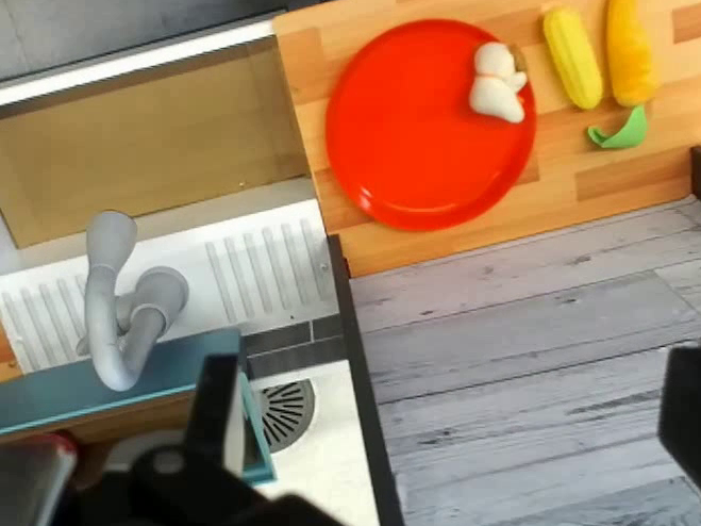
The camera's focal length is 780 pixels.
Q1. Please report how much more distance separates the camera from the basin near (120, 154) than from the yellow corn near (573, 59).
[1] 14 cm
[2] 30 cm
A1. 1

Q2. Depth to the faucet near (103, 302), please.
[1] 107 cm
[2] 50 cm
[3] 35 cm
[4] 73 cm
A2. 2

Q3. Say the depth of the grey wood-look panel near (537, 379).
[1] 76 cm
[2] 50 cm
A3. 2

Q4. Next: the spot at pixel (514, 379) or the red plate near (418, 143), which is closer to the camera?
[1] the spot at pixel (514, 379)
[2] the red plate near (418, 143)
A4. 1

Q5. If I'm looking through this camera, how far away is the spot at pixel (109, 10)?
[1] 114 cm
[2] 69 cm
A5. 1

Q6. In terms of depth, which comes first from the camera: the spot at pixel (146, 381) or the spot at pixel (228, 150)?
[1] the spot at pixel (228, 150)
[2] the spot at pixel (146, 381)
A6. 2

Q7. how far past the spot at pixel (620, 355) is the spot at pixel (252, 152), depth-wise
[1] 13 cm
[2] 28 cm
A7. 2

